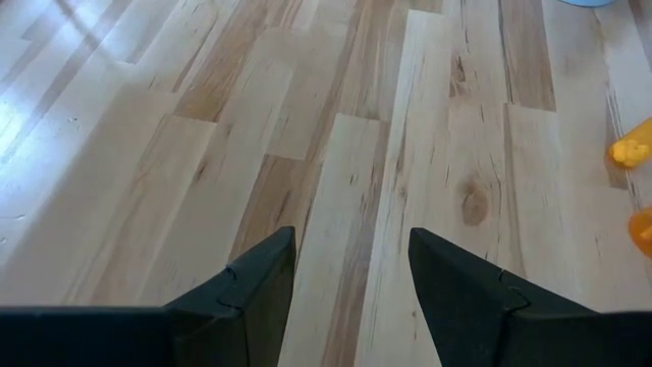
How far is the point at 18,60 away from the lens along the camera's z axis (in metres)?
0.280

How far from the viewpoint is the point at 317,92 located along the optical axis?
0.272m

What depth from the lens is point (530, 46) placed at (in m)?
0.304

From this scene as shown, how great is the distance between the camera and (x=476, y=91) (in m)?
0.277

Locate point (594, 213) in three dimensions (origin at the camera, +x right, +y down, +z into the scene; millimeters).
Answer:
(186, 19, 228)

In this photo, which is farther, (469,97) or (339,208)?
(469,97)

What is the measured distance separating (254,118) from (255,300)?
0.214 meters

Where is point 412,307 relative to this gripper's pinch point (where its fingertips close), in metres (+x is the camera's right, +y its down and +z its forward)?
(0.040, 0.053, 0.088)

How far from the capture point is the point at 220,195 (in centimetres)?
22.8

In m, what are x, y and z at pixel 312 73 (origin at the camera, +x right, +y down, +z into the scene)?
(-0.014, -0.096, 0.282)

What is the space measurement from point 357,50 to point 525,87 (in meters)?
0.149

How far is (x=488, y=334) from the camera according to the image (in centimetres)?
6.4

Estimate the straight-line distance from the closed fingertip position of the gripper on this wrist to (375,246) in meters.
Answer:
0.108

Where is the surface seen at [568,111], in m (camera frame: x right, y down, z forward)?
(0.198, -0.062, 0.269)

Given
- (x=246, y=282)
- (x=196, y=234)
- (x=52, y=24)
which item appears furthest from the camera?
(x=52, y=24)

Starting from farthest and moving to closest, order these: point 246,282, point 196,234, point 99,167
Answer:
1. point 99,167
2. point 196,234
3. point 246,282

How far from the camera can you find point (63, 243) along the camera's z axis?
0.687 ft

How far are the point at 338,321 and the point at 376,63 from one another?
0.213 metres

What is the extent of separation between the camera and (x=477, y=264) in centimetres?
7.8

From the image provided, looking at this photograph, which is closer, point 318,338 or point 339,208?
point 318,338

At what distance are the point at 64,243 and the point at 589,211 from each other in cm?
35.3

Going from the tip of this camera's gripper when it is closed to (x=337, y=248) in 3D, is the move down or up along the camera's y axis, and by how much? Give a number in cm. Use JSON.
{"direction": "down", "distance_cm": 2.1}

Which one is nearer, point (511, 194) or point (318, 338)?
point (318, 338)

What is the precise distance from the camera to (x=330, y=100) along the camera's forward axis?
268 millimetres

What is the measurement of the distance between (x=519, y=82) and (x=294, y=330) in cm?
27.0

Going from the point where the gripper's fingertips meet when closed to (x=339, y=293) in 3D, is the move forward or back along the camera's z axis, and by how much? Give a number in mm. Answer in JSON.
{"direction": "forward", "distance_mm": 90}

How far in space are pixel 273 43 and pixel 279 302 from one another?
0.270 meters
